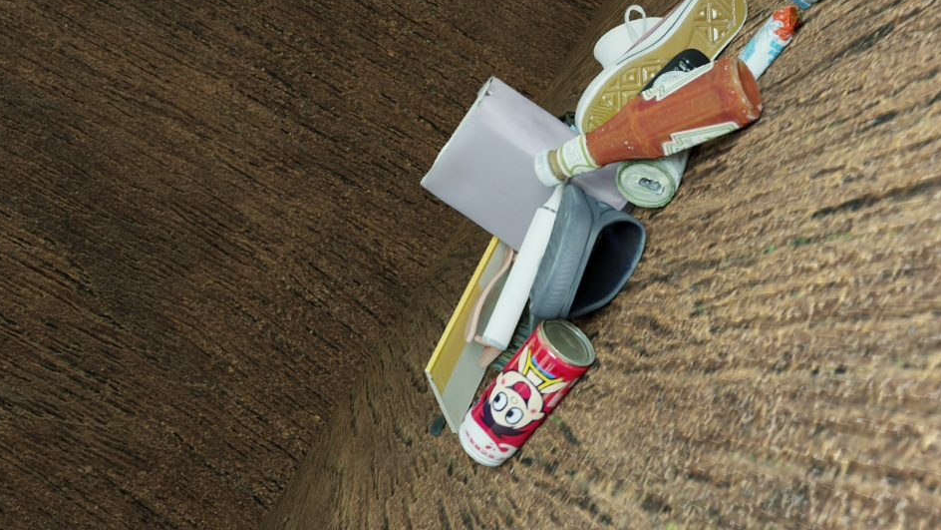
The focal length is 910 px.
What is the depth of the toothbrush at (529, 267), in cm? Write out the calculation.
Opposite edges: (560, 182), (493, 345)
Physical span parallel to the image plane ~ 17.2 cm
Apparent span = sqrt((560 - 493)**2 + (345 - 182)**2) = 176 px
Distance = focal length * physical span / apparent span = 910 * 17.2 / 176 = 88.9 cm
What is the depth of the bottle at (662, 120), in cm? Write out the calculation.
Opposite edges: (534, 170), (756, 83)
Physical span parallel to the image plane ~ 20.5 cm
Apparent span = sqrt((756 - 534)**2 + (170 - 83)**2) = 238 px
Distance = focal length * physical span / apparent span = 910 * 20.5 / 238 = 78.4 cm
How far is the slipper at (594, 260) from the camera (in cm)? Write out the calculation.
Opposite edges: (580, 187), (537, 320)
Physical span parallel to the image plane ~ 11.8 cm
Apparent span = sqrt((580 - 537)**2 + (320 - 187)**2) = 140 px
Distance = focal length * physical span / apparent span = 910 * 11.8 / 140 = 76.7 cm
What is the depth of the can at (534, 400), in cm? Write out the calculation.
Opposite edges: (579, 328), (470, 456)
Physical span parallel to the image plane ~ 14.1 cm
Apparent span = sqrt((579 - 470)**2 + (456 - 328)**2) = 168 px
Distance = focal length * physical span / apparent span = 910 * 14.1 / 168 = 76.4 cm
